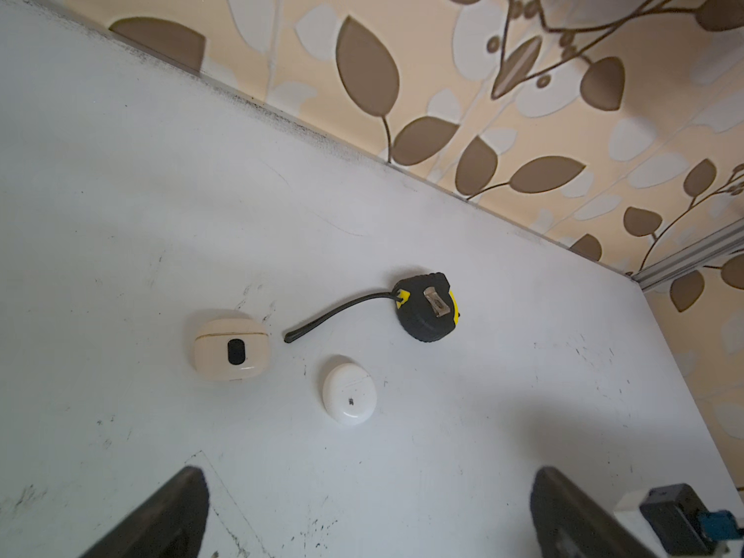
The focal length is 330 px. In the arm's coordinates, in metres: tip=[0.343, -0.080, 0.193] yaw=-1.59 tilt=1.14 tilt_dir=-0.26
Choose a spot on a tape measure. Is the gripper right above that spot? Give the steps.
Tape measure: at (426, 309)
Spot straight below the gripper: (241, 525)
Gap right in the image ≈ 0.144 m
Gap up in the image ≈ 0.181 m
Image right, in the arm's axes = (cos(yaw), sin(yaw)) = (cos(-1.59), sin(-1.59)) = (-0.019, -1.000)
Image up, in the arm's axes = (-sin(yaw), cos(yaw)) = (1.000, -0.019)
Move = gap right × image right + gap up × image up = 0.144 × (-0.019, -1.000) + 0.181 × (1.000, -0.019) = (0.178, -0.147) m
Goal = tip + move = (0.343, -0.080) + (0.178, -0.147) = (0.521, -0.227) m
Distance to move = √(0.178² + (-0.147)²) = 0.231 m
Lined up (within 0.02 m)? 0.231 ≥ 0.02, so no
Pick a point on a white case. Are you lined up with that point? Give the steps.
White case: at (348, 390)
Spot straight below the gripper: (241, 525)
Gap right in the image ≈ 0.064 m
Gap up in the image ≈ 0.091 m
Image right, in the arm's axes = (cos(yaw), sin(yaw)) = (cos(-1.59), sin(-1.59)) = (-0.019, -1.000)
Image up, in the arm's axes = (-sin(yaw), cos(yaw)) = (1.000, -0.019)
Move = gap right × image right + gap up × image up = 0.064 × (-0.019, -1.000) + 0.091 × (1.000, -0.019) = (0.090, -0.066) m
Goal = tip + move = (0.343, -0.080) + (0.090, -0.066) = (0.433, -0.146) m
Distance to move = √(0.090² + (-0.066)²) = 0.112 m
Lined up (within 0.02 m)? 0.112 ≥ 0.02, so no
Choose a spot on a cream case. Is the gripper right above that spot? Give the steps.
Cream case: at (229, 346)
Spot straight below the gripper: (241, 525)
Gap right in the image ≈ -0.036 m
Gap up in the image ≈ 0.104 m
Image right, in the arm's axes = (cos(yaw), sin(yaw)) = (cos(-1.59), sin(-1.59)) = (-0.019, -1.000)
Image up, in the arm's axes = (-sin(yaw), cos(yaw)) = (1.000, -0.019)
Move = gap right × image right + gap up × image up = -0.036 × (-0.019, -1.000) + 0.104 × (1.000, -0.019) = (0.105, 0.034) m
Goal = tip + move = (0.343, -0.080) + (0.105, 0.034) = (0.448, -0.046) m
Distance to move = √(0.105² + 0.034²) = 0.110 m
Lined up (within 0.02 m)? 0.110 ≥ 0.02, so no
